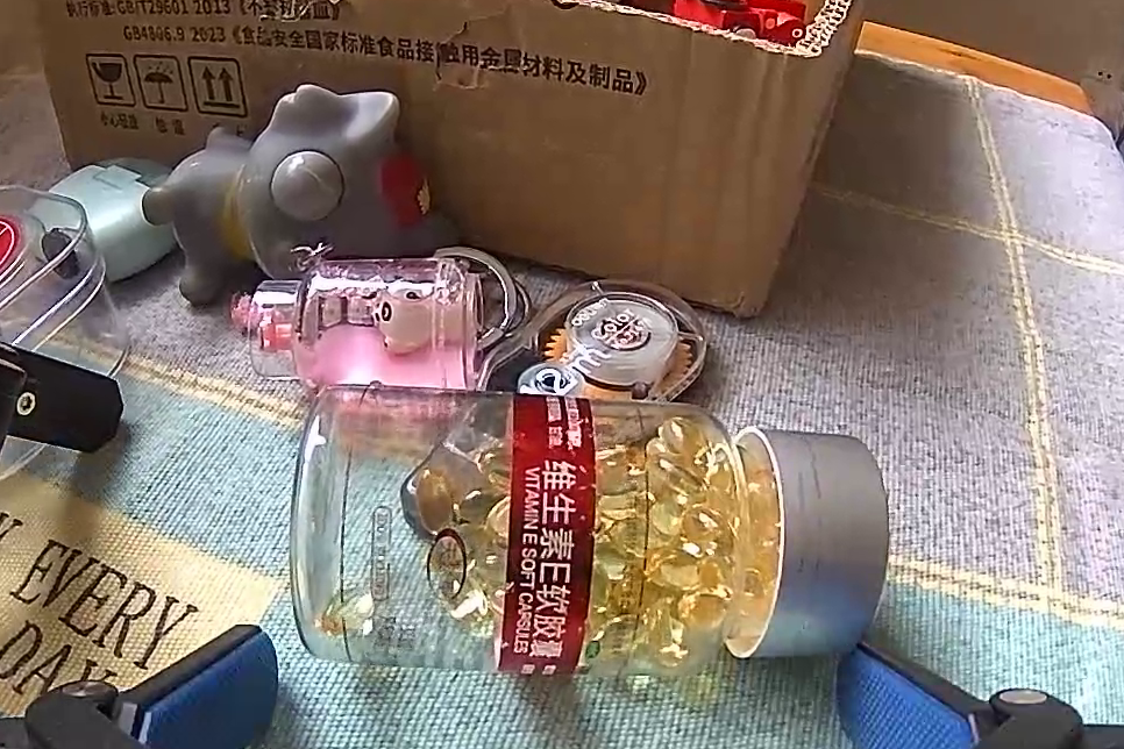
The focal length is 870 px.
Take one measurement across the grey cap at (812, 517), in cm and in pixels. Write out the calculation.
True size ~ 3.6 cm
Edge pixels: (809, 655), (814, 434)
Apparent size = sqrt((814 - 809)**2 + (655 - 434)**2) = 221 px
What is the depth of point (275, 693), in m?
0.136
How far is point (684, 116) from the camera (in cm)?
18.5
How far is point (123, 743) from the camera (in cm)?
7.6
